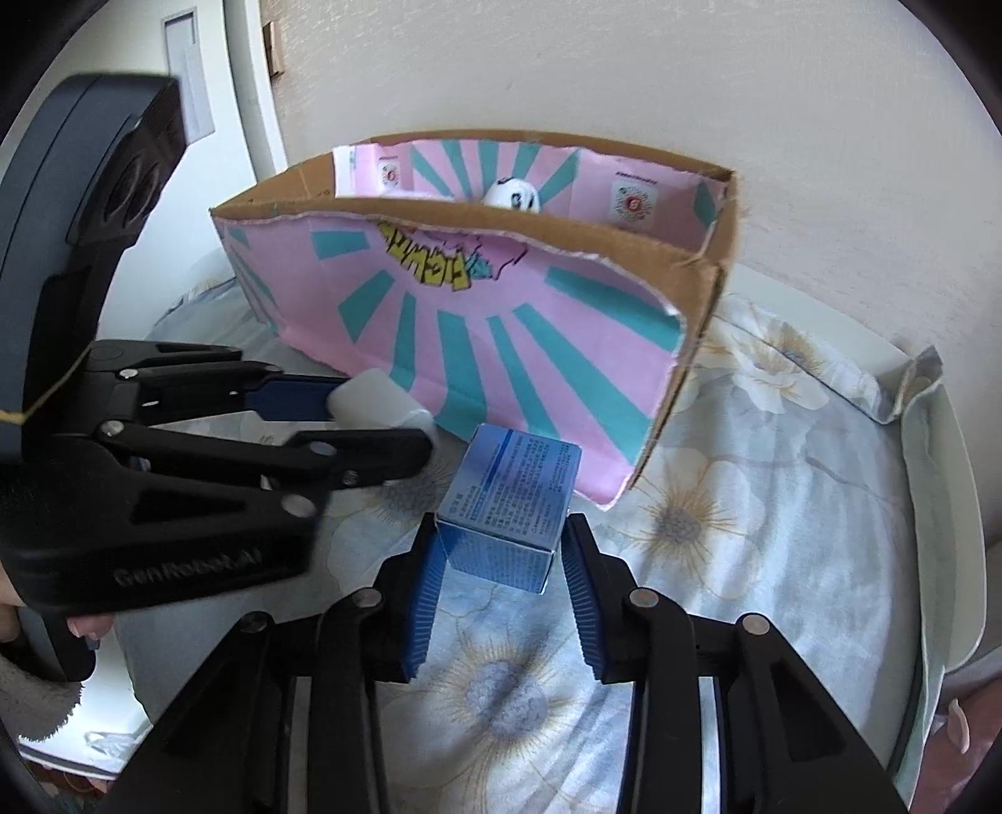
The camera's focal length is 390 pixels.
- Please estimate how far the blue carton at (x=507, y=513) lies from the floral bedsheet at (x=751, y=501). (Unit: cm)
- 11.0 centimeters.
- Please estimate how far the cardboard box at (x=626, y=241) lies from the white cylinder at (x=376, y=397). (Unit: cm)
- 9.7 centimeters.
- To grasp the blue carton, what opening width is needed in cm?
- 3.4 centimeters.
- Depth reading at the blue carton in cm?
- 10.5 centimeters.
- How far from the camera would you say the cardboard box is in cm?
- 7.7 centimeters.
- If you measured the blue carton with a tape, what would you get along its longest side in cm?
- 5.0 centimeters.
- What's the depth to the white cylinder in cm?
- 13.2 centimeters.
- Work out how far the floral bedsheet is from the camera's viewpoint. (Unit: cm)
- 13.6 centimeters.
